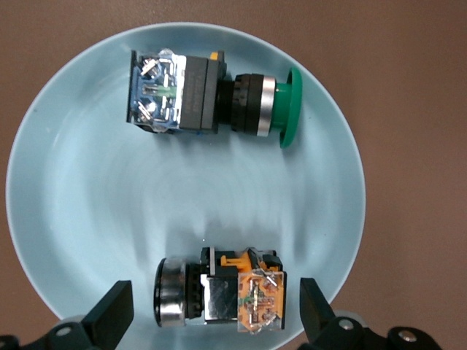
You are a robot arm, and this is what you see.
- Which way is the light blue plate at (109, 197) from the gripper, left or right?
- Left.
